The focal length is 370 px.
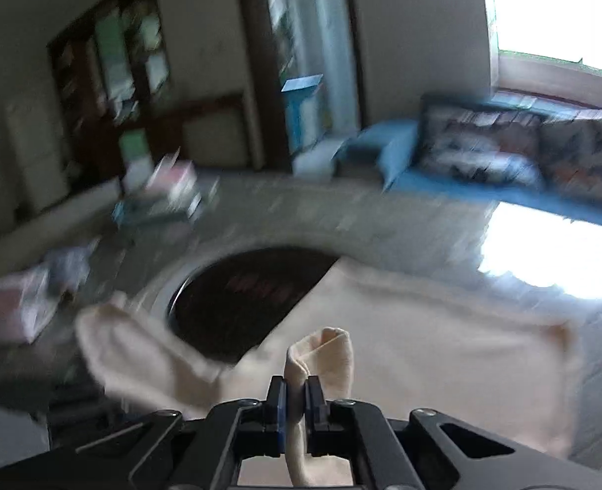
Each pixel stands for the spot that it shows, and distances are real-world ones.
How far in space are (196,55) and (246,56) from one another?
0.473 metres

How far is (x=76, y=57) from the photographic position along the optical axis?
10.595 feet

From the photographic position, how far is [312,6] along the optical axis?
3.661 metres

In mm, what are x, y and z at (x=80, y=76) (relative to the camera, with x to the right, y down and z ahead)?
(-2478, -2027, 3337)

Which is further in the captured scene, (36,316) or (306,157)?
(306,157)

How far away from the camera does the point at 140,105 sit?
2940 mm

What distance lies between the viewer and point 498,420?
0.215 m

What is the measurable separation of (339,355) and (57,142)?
4889mm

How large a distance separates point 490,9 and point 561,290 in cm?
195.9

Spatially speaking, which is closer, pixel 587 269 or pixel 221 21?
pixel 587 269

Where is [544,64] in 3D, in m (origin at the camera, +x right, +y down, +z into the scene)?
(1.594, -1.263, 1.825)

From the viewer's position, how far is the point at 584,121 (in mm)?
1309

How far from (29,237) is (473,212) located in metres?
3.498

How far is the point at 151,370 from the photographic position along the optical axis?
308 mm

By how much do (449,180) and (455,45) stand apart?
84.9 centimetres

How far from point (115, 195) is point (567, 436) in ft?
11.831

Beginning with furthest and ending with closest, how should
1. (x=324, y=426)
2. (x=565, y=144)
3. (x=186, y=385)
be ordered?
1. (x=565, y=144)
2. (x=186, y=385)
3. (x=324, y=426)

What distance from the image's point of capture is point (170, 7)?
236.1 centimetres

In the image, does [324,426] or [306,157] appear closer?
[324,426]

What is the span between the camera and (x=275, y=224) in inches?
22.03

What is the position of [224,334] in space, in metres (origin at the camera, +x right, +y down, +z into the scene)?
(-0.077, 0.088, 0.352)

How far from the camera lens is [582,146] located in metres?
1.339

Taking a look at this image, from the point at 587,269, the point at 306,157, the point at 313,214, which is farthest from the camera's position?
the point at 306,157
